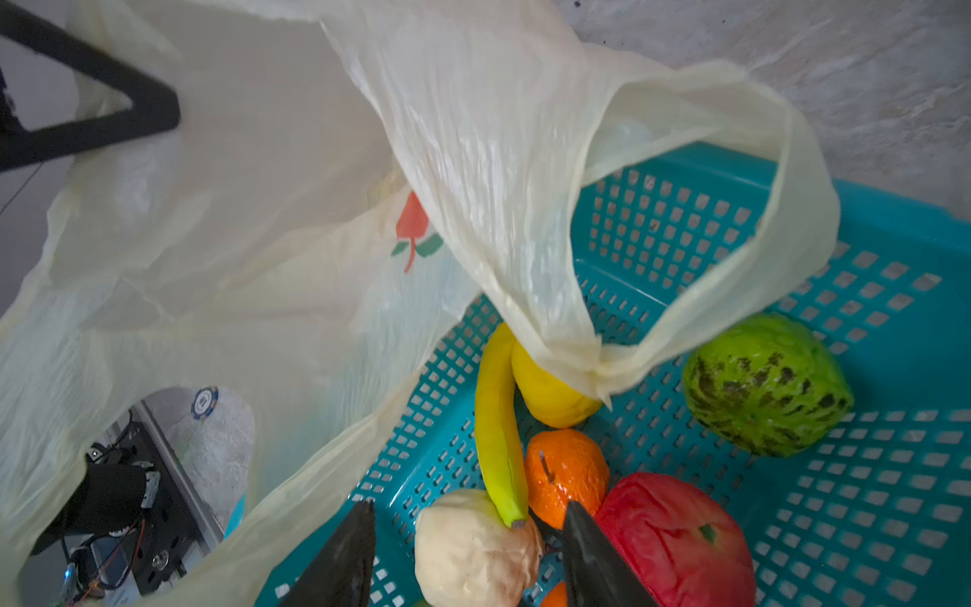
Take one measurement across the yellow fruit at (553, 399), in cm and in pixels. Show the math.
Physical size: about 5.4 cm
Endpoints: (514, 371), (583, 420)
Size in the image = sqrt((583 - 514)^2 + (420 - 371)^2) = 85 px
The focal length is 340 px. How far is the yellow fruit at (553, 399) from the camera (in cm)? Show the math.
Depth = focal length * physical size / size in the image = 340 * 5.4 / 85 = 21.6 cm
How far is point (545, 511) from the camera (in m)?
0.21
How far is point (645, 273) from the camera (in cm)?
25.7
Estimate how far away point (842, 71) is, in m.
0.28
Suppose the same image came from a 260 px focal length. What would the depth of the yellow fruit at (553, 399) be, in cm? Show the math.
Depth = focal length * physical size / size in the image = 260 * 5.4 / 85 = 16.5 cm
